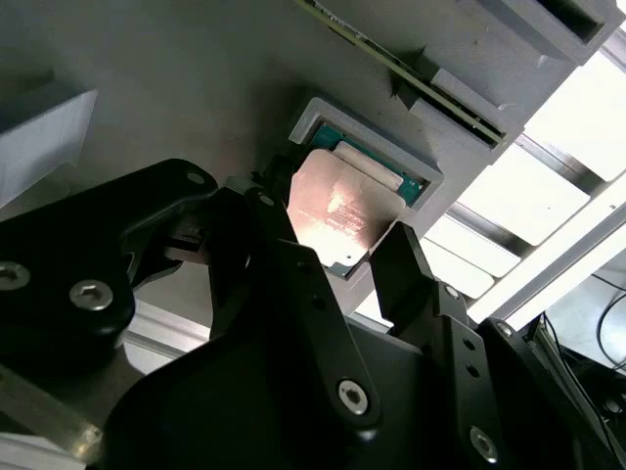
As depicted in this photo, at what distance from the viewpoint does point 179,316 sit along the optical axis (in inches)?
8.32

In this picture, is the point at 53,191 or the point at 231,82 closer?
the point at 231,82

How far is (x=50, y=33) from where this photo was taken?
12.9 centimetres

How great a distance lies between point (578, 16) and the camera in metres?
0.106

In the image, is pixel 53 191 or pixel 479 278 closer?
pixel 53 191

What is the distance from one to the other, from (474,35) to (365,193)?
2.48 inches

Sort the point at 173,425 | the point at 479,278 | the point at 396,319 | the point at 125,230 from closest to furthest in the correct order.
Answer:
the point at 173,425, the point at 125,230, the point at 396,319, the point at 479,278

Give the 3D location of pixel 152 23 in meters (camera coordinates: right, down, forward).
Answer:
(-0.052, -0.069, 0.127)

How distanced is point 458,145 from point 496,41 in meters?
0.037

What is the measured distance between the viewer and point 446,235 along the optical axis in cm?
18.0

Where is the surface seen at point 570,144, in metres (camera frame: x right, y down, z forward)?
(0.104, -0.036, 0.155)

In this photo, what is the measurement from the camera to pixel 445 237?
0.592 feet

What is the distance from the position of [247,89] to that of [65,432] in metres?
0.115

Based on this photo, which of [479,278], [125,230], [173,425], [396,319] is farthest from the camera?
[479,278]

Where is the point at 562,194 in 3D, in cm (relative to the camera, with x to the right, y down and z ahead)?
(10.9, -1.7, 16.7)

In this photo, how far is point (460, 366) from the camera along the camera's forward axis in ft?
0.268

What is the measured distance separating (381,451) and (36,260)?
0.212 ft

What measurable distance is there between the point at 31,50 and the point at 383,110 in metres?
0.124

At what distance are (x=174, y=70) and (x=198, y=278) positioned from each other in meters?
0.095

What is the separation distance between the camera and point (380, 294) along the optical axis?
138 mm

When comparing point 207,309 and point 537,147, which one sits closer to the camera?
point 537,147

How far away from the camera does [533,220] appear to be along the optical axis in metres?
0.175

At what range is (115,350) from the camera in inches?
2.54
